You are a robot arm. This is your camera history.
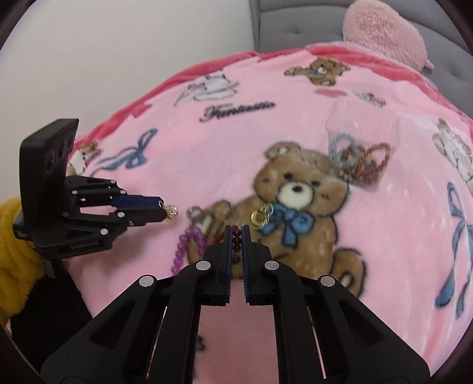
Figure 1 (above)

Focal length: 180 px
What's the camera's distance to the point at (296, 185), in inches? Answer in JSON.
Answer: {"estimate_in": 8.3}
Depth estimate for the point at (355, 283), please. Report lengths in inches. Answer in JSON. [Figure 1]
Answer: {"estimate_in": 4.7}
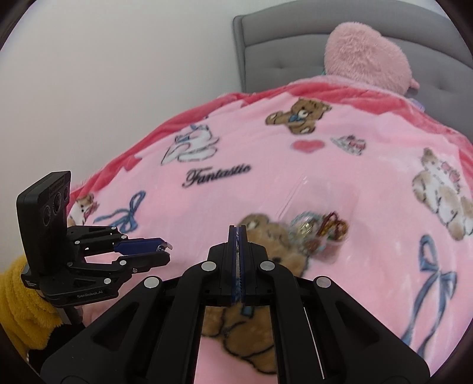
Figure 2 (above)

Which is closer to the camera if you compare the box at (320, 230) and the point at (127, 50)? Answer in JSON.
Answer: {"estimate": "box at (320, 230)"}
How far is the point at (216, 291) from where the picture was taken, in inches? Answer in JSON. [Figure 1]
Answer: {"estimate_in": 2.6}
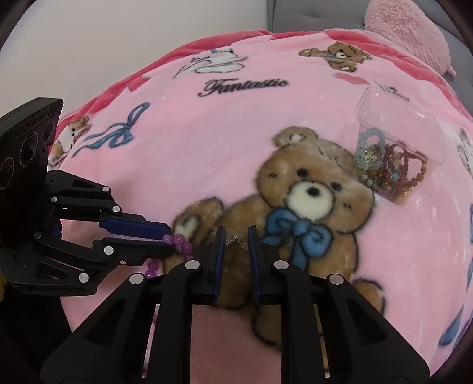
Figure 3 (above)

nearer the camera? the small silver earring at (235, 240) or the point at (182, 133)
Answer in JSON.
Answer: {"estimate": "small silver earring at (235, 240)"}
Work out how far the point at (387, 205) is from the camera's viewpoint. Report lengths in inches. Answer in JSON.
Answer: {"estimate_in": 5.0}
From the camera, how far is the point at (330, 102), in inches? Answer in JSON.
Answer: {"estimate_in": 9.2}
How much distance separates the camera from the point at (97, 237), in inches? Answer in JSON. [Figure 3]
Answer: {"estimate_in": 6.1}
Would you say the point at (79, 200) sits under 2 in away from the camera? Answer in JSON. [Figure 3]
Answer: {"estimate": false}
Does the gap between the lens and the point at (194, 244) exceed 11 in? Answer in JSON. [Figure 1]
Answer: {"estimate": false}
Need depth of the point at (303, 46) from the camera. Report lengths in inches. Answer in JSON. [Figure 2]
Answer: {"estimate_in": 27.3}
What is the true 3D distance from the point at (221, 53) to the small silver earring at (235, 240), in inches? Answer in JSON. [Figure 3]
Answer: {"estimate_in": 21.5}
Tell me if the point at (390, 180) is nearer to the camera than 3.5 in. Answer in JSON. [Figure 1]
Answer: {"estimate": false}
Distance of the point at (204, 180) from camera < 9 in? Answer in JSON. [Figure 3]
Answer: {"estimate": true}
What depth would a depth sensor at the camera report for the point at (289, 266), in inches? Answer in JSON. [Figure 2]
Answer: {"estimate_in": 8.7}
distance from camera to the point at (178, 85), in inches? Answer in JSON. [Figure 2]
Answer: {"estimate_in": 34.6}
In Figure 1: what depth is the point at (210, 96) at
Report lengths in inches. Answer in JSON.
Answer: {"estimate_in": 17.2}
